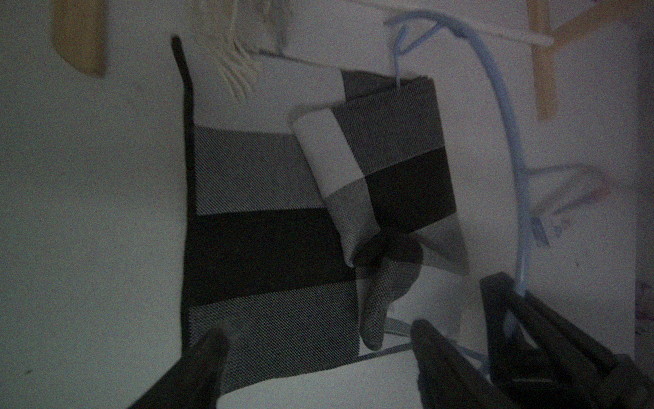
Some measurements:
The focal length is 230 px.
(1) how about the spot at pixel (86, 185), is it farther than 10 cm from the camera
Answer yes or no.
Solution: yes
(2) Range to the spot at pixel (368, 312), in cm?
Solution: 20.7 cm
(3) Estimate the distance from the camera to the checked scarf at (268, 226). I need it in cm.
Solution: 22.1 cm
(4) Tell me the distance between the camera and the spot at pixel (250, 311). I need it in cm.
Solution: 21.1 cm
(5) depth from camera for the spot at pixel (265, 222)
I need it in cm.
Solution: 22.1 cm
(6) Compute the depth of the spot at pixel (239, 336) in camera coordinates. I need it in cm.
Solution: 20.6 cm
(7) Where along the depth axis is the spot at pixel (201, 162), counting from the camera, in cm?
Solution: 20.5 cm
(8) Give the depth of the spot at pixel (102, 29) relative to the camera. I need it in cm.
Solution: 19.7 cm
